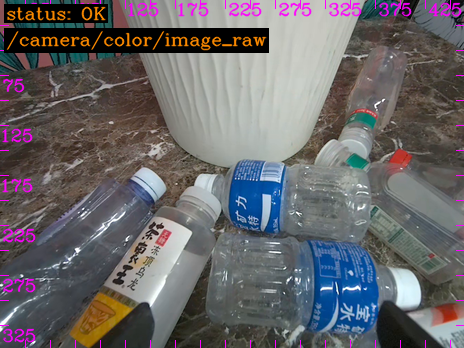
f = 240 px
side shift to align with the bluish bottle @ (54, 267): left 15cm
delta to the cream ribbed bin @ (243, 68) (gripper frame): left 1cm, up 8cm, forward 14cm
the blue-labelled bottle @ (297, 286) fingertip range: 7cm
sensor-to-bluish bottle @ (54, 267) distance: 17cm
